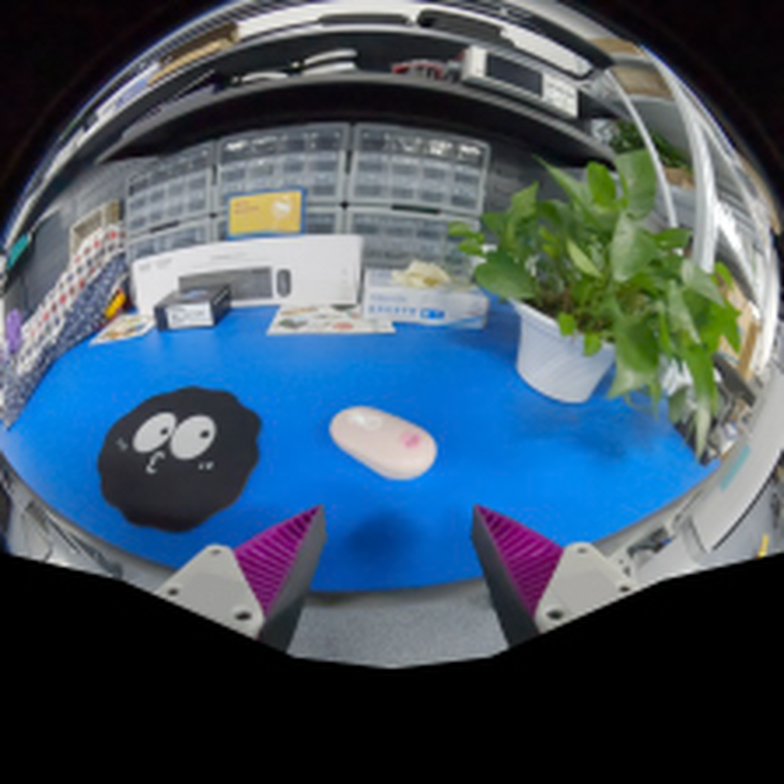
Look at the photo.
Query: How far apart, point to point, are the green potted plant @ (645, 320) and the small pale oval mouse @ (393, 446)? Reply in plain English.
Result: Around 25.3 cm, point to point.
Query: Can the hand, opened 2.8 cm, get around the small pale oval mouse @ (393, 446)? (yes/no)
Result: No.
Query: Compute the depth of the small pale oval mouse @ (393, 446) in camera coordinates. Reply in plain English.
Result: 25.2 cm from the camera.
